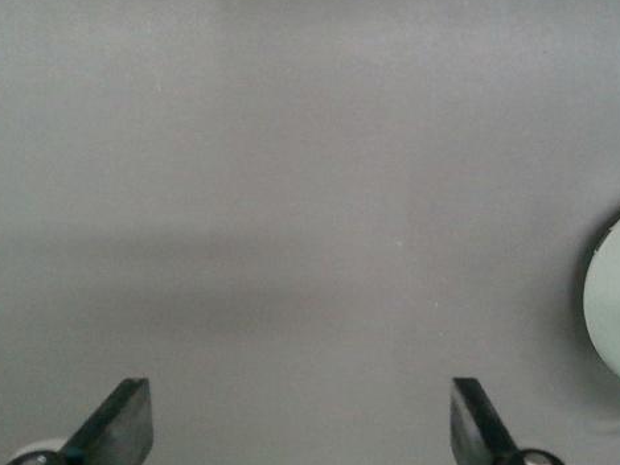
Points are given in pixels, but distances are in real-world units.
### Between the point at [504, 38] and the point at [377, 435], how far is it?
18.8 inches

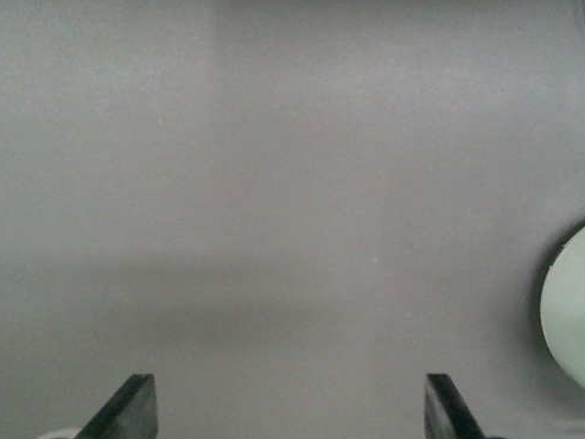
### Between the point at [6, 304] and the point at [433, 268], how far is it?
21.7 inches

